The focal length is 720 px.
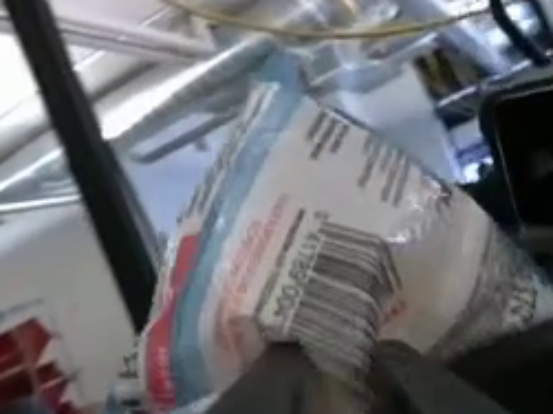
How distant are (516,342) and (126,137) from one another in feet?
16.135

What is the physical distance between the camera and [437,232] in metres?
0.127

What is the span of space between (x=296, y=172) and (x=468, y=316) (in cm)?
4.0

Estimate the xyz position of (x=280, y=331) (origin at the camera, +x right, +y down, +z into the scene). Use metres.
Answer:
(0.001, 0.019, 0.109)

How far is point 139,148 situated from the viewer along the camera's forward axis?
4.980 metres

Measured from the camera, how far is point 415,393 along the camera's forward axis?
86 millimetres

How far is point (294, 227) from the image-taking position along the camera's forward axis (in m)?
0.119

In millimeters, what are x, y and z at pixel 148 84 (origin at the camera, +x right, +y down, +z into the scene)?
(-842, -797, 4741)

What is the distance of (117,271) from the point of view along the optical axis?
67.4cm

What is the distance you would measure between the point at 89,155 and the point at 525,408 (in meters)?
0.587

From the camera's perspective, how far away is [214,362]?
113 mm

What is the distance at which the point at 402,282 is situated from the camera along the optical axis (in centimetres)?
12.1

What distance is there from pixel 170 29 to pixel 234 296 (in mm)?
4459

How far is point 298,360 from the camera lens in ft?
0.322

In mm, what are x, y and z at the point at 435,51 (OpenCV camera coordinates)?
(1080, -1053, 4929)

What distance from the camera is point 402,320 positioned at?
0.392 ft

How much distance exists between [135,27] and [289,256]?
412.6 cm
